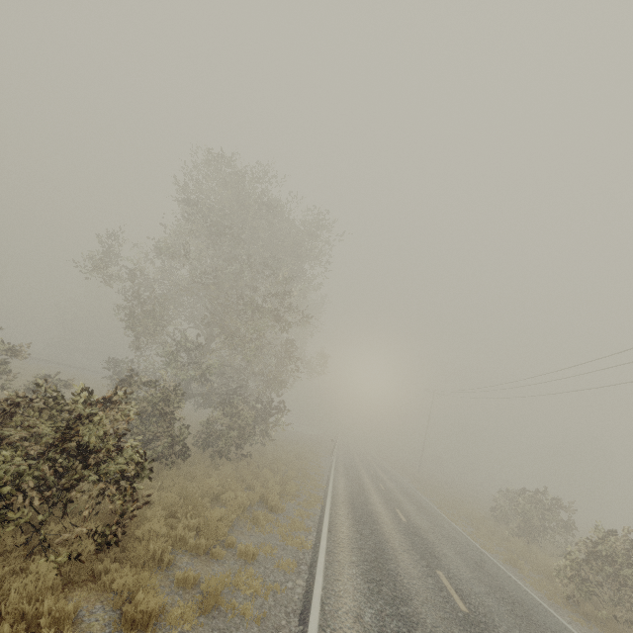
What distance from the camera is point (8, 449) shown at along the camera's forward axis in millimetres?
5719

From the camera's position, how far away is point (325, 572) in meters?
7.82

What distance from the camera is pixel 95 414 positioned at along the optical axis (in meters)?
6.34

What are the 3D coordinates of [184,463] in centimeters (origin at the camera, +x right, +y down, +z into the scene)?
(-580, 645, 1390)

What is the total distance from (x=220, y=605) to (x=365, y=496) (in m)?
13.8

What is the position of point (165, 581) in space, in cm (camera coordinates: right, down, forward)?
(-284, 498, 596)

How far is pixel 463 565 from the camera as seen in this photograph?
11.1m

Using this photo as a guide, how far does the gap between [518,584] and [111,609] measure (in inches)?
518

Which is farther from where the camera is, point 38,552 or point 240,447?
point 240,447

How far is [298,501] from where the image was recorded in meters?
13.4

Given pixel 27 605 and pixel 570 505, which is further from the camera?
pixel 570 505

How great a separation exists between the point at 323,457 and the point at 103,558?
27708mm

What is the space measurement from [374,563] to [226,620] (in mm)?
5179

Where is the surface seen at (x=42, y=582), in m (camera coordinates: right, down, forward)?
(-4.11, 3.98, 4.74)

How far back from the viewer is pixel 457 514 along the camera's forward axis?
2225 centimetres

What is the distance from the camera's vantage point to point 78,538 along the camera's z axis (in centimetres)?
563

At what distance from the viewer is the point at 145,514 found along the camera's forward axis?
7.79m

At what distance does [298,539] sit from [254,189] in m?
16.9

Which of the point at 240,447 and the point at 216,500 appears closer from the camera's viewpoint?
the point at 216,500

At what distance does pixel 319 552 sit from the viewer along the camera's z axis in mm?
8891

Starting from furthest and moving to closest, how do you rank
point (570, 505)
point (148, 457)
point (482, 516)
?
point (482, 516)
point (570, 505)
point (148, 457)

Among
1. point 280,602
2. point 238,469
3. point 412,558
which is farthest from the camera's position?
point 238,469
